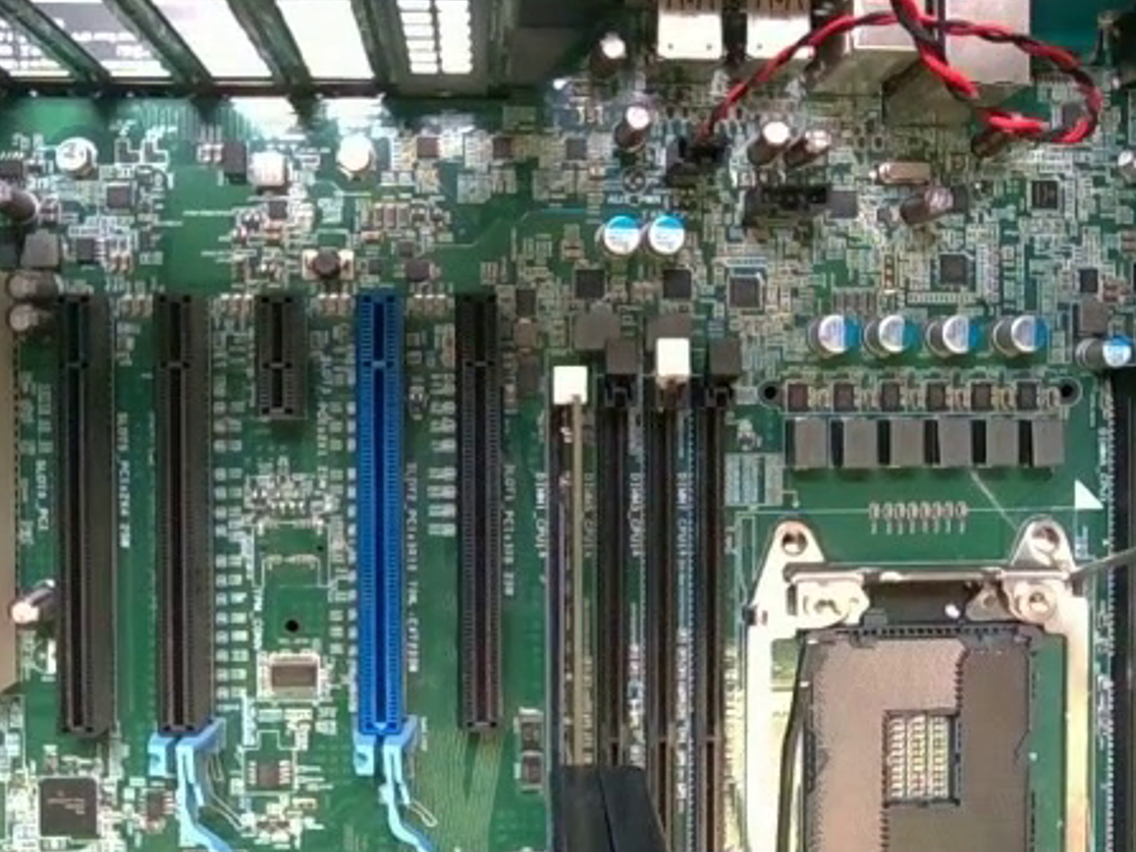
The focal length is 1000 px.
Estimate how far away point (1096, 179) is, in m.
0.219
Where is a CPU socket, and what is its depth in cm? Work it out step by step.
Position in the image: (923, 751)
Edges: (743, 734), (1091, 730)
Size in pixels = sqrt((1091 - 743)^2 + (734 - 730)^2) = 348 px
True size ≈ 7.8 cm
Depth = focal length * true size / size in pixels = 1000 * 7.8 / 348 = 22.4 cm
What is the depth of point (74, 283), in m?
0.210
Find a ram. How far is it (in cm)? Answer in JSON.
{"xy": [710, 565], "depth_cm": 21.1}
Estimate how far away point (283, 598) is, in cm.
21.3
